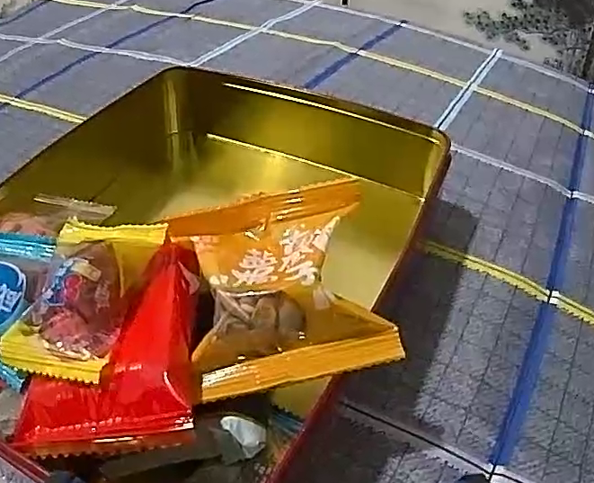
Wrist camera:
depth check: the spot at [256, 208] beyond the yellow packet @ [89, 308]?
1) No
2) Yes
2)
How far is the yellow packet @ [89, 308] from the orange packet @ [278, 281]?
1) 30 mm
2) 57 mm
2)
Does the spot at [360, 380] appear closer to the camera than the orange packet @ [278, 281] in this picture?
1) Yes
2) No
2)
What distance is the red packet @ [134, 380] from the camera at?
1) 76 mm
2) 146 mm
2)
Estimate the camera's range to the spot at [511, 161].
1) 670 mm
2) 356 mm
2)
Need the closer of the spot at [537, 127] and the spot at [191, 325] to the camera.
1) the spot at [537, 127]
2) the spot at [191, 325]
2)
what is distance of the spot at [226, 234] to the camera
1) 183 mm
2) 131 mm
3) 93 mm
1)
